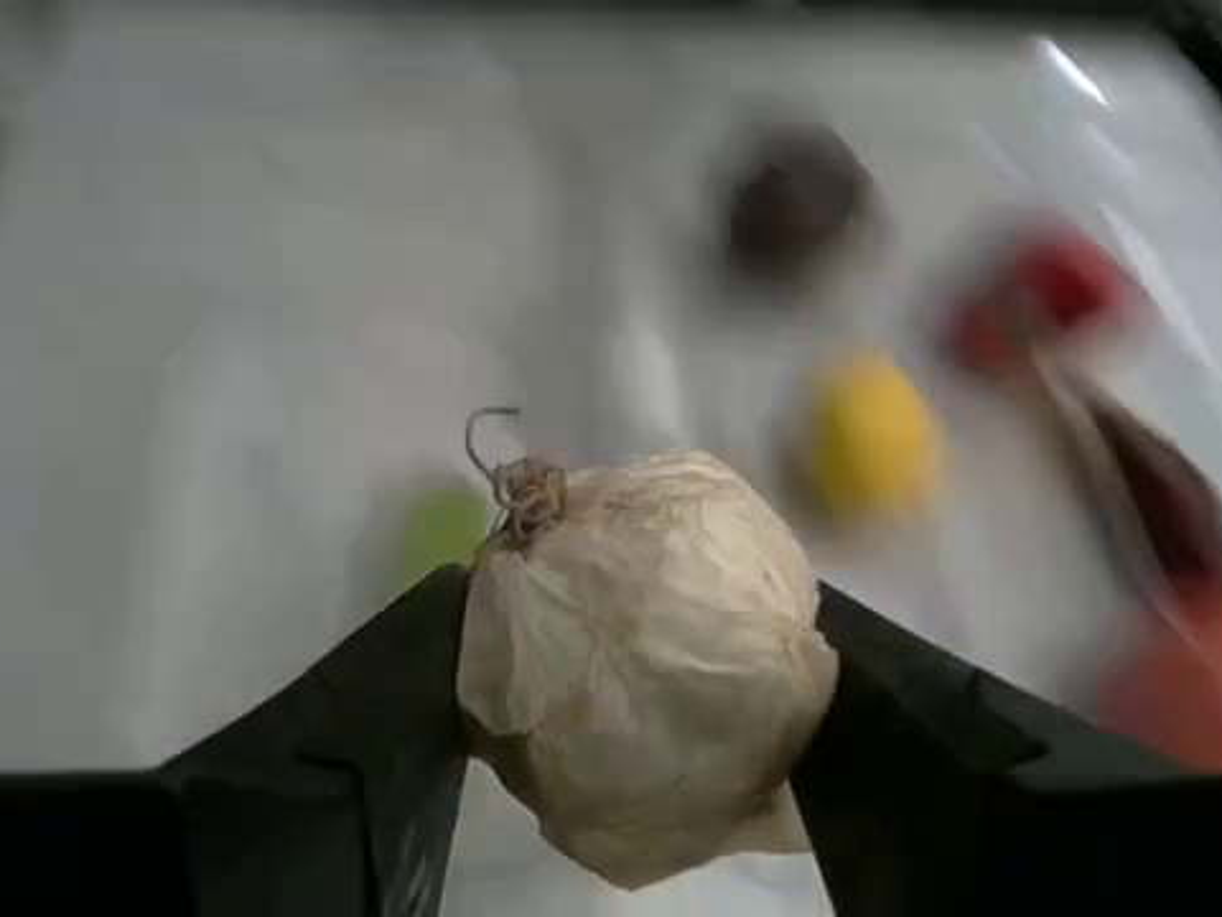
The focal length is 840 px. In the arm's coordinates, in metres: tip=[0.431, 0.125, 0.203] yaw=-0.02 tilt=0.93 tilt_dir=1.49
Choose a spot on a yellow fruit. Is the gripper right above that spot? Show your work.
Yellow fruit: at (874, 447)
Going straight down, the gripper lands at: (613, 604)
Offset right in the picture ~ 0.136 m
Offset up in the picture ~ 0.139 m
Picture right, in the arm's axes = (cos(yaw), sin(yaw)) = (cos(-0.02), sin(-0.02)) = (1.000, -0.020)
Picture up, in the arm's axes = (-sin(yaw), cos(yaw)) = (0.020, 1.000)
Move = offset right * picture right + offset up * picture up = 0.136 * (1.000, -0.020) + 0.139 * (0.020, 1.000) = (0.139, 0.136) m
Target = tip + move = (0.431, 0.125) + (0.139, 0.136) = (0.570, 0.261) m
Distance to move = sqrt(0.139**2 + 0.136**2) = 0.194 m
Lined up (within 0.02 m)? 0.194 >= 0.02, so no
